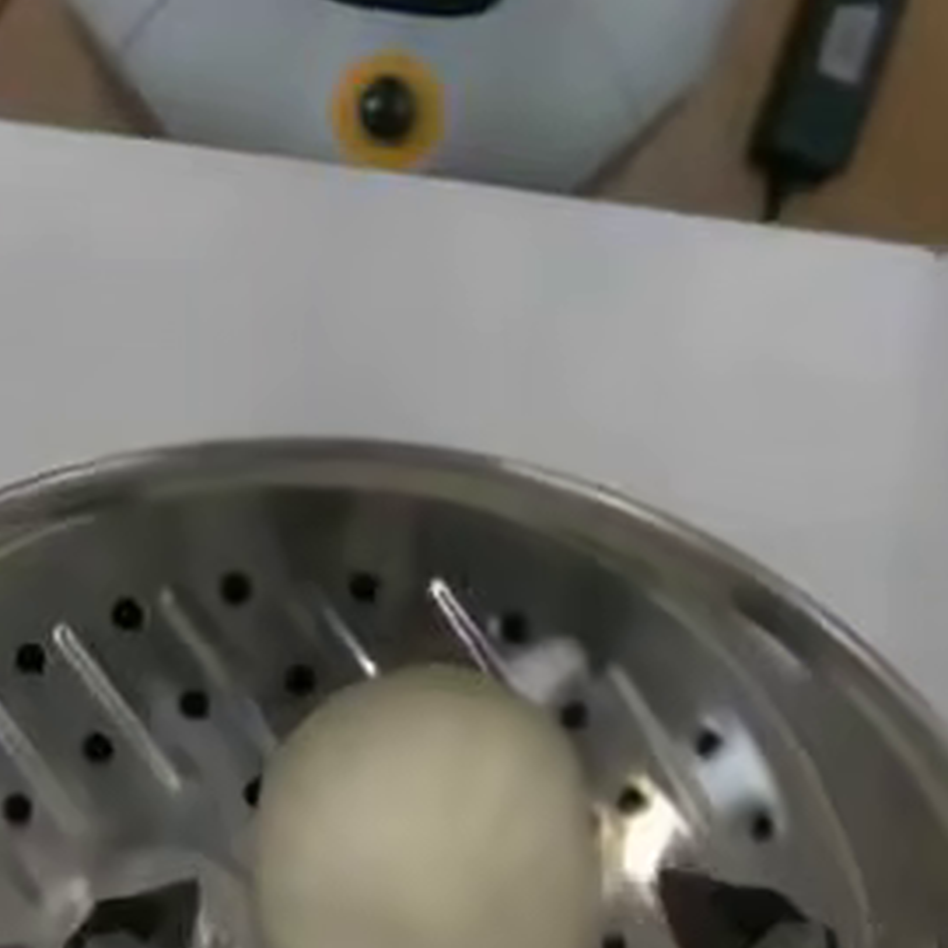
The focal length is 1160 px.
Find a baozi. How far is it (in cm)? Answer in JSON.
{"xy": [428, 813], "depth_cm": 21.9}
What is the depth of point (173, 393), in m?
0.393
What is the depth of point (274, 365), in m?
0.396
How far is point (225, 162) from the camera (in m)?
0.387
